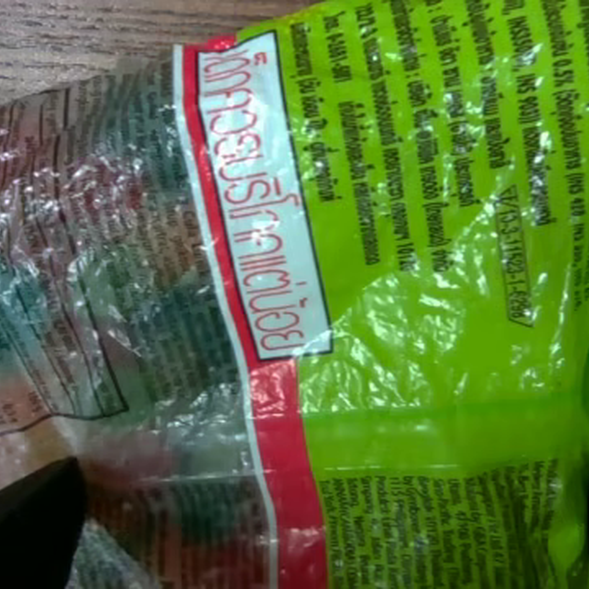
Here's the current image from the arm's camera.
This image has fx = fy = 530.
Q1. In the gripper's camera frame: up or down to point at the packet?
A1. Up.

